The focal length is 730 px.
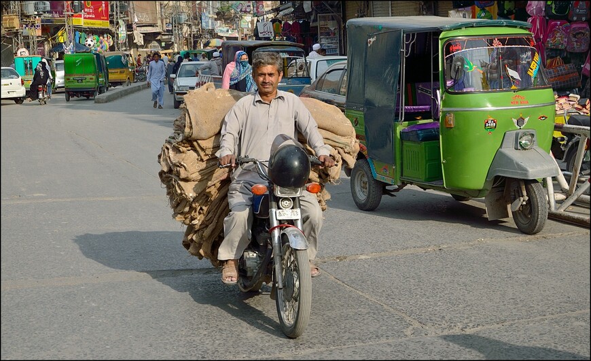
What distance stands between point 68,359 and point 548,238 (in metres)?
4.85

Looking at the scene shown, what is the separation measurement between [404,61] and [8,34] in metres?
47.1

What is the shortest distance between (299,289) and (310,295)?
0.07 m

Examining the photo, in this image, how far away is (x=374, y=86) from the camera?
28.1 ft

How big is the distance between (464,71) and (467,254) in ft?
6.71

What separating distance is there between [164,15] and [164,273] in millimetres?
76984

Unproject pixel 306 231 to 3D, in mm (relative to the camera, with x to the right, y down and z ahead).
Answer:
(74, 339, 4848)

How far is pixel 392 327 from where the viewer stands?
15.2ft

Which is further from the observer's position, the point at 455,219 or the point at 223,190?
the point at 455,219

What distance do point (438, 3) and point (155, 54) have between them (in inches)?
421

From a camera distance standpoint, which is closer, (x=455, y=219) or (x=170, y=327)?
(x=170, y=327)

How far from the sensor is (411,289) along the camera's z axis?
5.49 m

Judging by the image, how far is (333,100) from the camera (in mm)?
10898

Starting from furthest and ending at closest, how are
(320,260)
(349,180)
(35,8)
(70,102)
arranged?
(35,8) → (70,102) → (349,180) → (320,260)

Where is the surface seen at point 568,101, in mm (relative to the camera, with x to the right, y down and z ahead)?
(3824, -1102, 10203)

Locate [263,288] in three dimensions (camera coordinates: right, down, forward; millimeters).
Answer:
(-242, 829, 5598)

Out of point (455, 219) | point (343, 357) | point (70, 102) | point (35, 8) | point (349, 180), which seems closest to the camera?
point (343, 357)

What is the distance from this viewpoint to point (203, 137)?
520cm

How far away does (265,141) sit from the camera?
5.00 metres

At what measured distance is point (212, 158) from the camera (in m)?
5.25

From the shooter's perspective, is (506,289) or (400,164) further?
(400,164)

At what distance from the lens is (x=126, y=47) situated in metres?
75.5

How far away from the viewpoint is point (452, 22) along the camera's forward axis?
782 centimetres
